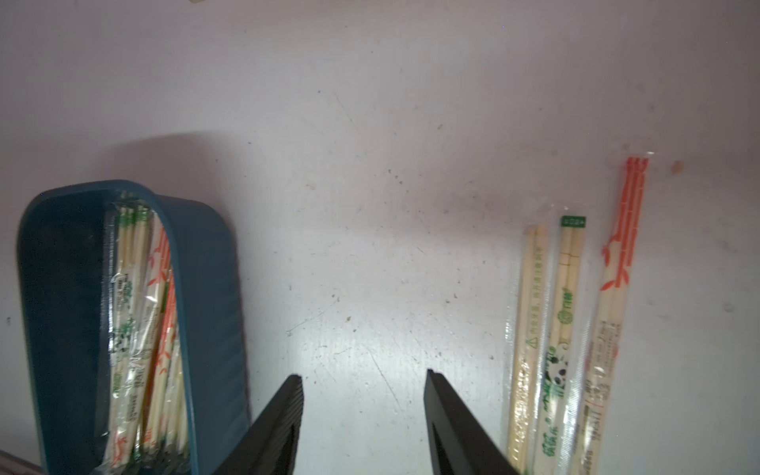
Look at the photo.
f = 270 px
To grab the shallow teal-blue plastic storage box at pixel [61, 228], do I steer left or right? left
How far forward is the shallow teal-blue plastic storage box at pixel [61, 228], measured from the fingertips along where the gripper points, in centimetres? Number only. 14.1
